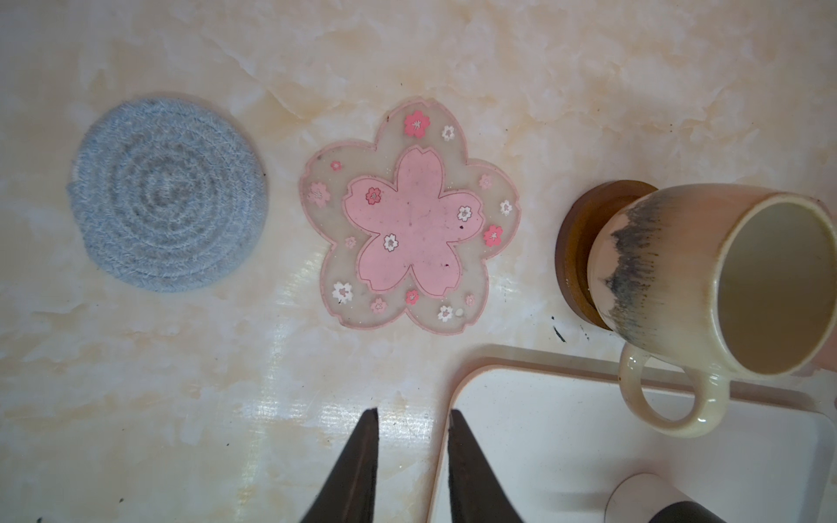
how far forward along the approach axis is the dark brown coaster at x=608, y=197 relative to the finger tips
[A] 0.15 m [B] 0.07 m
[A] 0.15 m

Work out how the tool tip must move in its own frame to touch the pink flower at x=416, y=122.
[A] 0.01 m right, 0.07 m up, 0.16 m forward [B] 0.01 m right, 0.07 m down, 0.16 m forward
[A] 0.01 m right, 0.07 m up, 0.16 m forward

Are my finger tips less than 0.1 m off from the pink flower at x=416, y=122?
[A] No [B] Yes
[A] No

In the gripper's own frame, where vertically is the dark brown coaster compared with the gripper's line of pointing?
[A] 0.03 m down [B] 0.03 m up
[B] 0.03 m up

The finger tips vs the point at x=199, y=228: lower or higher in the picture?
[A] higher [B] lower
[B] lower

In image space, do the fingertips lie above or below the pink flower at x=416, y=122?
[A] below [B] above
[A] below

